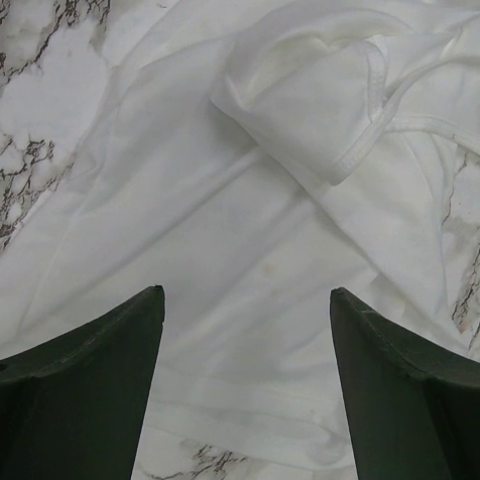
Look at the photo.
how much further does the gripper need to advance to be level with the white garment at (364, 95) roughly 7.8 cm
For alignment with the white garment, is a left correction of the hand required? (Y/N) N
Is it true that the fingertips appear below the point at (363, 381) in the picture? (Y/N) N
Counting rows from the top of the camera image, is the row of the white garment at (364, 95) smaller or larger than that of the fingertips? smaller
